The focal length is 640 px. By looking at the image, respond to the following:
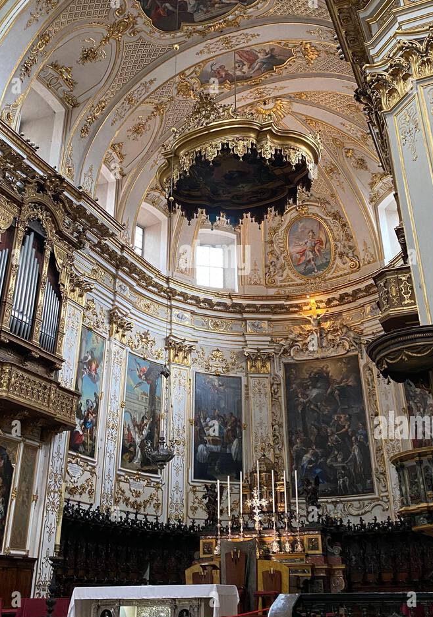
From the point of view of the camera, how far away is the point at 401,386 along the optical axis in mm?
16693

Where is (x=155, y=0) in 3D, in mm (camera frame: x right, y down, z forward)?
(-1403, -7062, 14365)

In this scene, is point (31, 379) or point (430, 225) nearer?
point (430, 225)

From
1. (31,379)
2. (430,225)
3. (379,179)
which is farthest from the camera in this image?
(379,179)

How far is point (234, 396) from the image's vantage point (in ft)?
61.9

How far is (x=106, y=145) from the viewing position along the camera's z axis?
16584 millimetres

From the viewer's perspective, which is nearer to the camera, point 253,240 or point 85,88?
point 85,88

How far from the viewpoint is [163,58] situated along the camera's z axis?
1582 cm

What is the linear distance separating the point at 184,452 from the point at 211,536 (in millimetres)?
5160

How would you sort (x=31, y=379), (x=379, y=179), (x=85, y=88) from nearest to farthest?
(x=31, y=379)
(x=85, y=88)
(x=379, y=179)

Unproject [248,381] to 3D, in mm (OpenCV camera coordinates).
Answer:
(944, 2176, 19097)

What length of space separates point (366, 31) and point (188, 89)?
835cm

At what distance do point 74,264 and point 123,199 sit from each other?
3363 millimetres

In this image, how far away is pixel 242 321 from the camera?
19.9m

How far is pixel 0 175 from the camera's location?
12825 mm

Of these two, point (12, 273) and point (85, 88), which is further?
point (85, 88)

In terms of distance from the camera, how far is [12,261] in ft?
41.7

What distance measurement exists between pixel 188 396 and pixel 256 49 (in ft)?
31.3

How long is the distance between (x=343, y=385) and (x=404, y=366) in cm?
1210

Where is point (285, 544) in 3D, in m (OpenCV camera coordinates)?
(1.27, 4.32, 11.84)

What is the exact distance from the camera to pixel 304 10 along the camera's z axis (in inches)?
572

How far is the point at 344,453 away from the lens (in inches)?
683

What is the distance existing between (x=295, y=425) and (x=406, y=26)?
1213 cm
